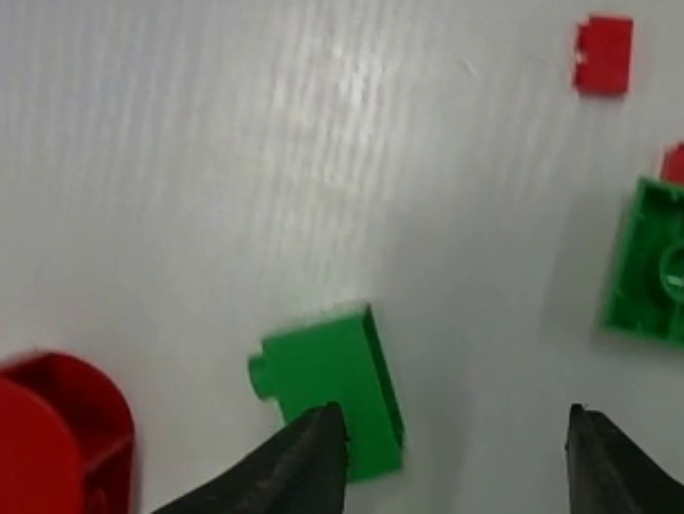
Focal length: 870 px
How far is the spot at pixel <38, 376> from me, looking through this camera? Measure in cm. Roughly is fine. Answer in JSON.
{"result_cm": 19}

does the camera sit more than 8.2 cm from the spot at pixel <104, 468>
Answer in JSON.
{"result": true}

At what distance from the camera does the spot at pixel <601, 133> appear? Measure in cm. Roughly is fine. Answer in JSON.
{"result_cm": 19}

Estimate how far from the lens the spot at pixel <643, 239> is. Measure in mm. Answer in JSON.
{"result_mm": 170}

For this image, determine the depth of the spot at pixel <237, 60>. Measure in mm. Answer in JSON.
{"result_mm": 193}

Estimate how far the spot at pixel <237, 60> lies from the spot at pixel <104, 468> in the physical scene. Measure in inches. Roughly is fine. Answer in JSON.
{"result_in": 4}

